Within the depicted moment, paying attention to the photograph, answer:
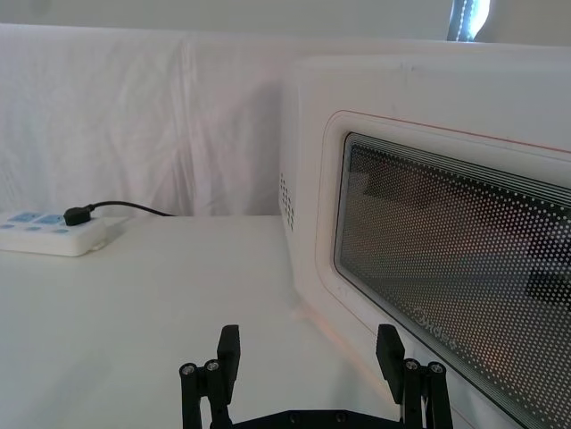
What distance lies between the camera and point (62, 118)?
603 millimetres

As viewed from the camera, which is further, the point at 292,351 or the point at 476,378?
the point at 292,351

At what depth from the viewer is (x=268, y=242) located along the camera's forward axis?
539 mm

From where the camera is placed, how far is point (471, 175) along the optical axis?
7.42 inches

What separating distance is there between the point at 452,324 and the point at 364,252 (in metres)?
0.088

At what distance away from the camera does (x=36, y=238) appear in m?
0.479

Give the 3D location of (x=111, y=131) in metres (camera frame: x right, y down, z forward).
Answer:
(-0.312, -0.145, 0.619)

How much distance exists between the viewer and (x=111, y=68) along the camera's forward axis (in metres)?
0.586

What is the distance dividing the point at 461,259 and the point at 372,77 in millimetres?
130

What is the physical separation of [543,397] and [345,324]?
16.2cm

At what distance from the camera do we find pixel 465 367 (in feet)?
0.684

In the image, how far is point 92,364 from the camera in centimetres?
30.2

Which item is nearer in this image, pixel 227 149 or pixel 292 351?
pixel 292 351

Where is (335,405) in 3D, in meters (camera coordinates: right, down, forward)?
(0.036, 0.146, 0.270)

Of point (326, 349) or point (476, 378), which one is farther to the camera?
point (326, 349)

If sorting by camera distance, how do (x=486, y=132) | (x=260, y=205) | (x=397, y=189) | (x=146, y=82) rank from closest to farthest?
(x=486, y=132)
(x=397, y=189)
(x=146, y=82)
(x=260, y=205)

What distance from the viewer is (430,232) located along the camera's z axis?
0.724 feet

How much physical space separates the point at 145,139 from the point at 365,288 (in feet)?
1.658

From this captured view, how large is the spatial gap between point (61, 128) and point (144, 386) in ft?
1.698

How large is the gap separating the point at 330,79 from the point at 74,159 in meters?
0.543

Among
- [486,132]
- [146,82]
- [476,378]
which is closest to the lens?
[486,132]

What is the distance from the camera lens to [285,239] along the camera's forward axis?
1.799 ft

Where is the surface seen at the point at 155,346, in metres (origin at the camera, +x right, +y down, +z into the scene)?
(-0.123, 0.122, 0.325)
